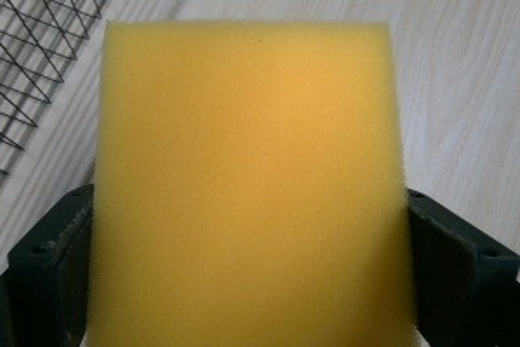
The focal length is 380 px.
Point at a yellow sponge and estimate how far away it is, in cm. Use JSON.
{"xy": [250, 295], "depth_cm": 7.6}
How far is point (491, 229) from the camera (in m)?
0.181
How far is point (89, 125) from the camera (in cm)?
18.4
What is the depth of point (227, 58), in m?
0.083
